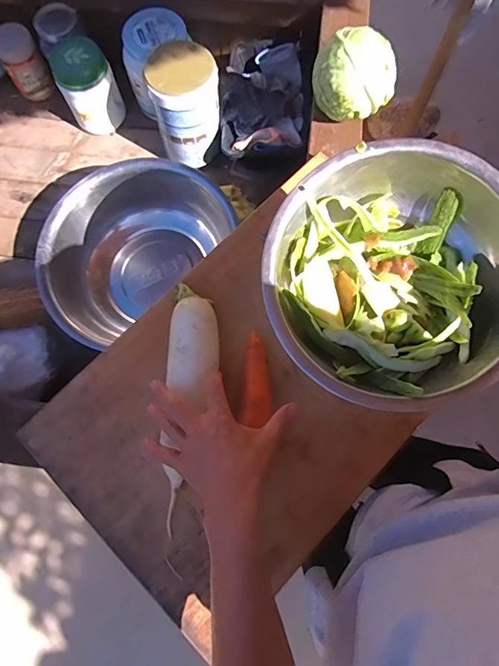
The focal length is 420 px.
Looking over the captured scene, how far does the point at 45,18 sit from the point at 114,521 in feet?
2.963

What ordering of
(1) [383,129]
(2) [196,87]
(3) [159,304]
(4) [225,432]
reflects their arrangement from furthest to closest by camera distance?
(1) [383,129] → (2) [196,87] → (3) [159,304] → (4) [225,432]

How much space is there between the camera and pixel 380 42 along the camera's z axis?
22.10 inches

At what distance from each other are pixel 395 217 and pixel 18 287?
643 mm

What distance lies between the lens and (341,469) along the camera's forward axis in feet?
1.654

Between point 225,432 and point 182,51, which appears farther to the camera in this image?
point 182,51

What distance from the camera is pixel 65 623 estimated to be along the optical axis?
107.8cm

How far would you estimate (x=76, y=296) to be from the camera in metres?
0.720

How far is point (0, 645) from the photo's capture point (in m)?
1.383

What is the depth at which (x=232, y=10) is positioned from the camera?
30.15 inches

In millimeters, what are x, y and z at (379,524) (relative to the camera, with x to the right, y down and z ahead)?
(143, 211, 458)

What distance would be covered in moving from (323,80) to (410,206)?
0.897ft

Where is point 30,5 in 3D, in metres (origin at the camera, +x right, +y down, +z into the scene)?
(-0.425, -0.636, 0.808)

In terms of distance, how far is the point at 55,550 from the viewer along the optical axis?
1131 mm

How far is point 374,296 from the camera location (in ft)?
1.478

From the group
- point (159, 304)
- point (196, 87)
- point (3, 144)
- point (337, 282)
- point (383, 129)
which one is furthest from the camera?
point (383, 129)

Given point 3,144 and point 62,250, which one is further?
point 3,144

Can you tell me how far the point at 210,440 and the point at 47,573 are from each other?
40.17 inches

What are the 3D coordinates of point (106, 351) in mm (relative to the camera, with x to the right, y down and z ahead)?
(-186, 25, 541)

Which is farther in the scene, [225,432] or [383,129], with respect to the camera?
[383,129]

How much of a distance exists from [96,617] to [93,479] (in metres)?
0.880

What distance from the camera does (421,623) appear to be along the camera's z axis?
246mm

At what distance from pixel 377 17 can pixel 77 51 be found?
1684 millimetres
